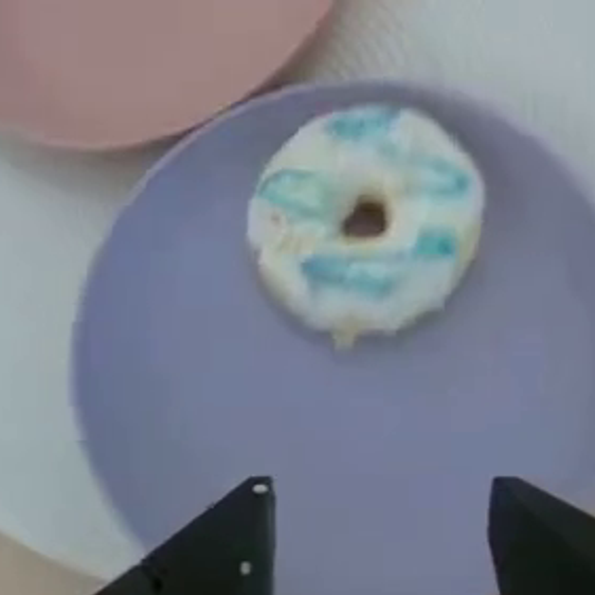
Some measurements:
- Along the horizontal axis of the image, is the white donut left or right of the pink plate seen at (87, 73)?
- Right
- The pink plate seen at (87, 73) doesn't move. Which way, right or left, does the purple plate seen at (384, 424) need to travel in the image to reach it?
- Left
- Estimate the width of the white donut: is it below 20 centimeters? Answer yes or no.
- Yes
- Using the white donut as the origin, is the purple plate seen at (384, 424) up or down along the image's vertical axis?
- Down
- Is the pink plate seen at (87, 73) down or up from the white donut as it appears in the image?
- Up
